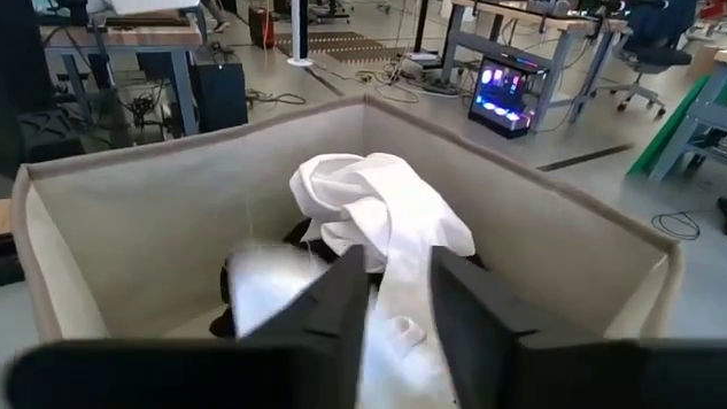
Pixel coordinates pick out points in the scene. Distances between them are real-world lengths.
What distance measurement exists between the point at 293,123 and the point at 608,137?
347.6 centimetres

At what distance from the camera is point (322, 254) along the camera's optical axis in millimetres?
275

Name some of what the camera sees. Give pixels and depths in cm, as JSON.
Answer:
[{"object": "crumpled white garment", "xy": [381, 216], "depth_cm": 25.9}]

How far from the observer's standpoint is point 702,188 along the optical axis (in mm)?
2465

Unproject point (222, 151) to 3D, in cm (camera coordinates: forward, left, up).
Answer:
(30.3, 11.5, 4.4)

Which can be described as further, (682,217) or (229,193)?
(682,217)

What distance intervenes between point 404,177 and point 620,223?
5.99 inches

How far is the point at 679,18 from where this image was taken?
10.138 feet

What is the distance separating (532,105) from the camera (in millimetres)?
2911

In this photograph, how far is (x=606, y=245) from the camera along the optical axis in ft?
0.85

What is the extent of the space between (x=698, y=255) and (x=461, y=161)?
2302mm

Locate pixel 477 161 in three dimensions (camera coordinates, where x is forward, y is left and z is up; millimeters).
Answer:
(322, -99, 37)

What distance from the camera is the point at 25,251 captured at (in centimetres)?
17.6

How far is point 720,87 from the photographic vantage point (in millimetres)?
2176

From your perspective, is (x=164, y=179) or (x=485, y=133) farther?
(x=485, y=133)

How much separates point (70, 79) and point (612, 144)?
3911 mm

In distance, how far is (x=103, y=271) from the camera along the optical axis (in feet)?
0.89

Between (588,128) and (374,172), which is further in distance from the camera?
(588,128)
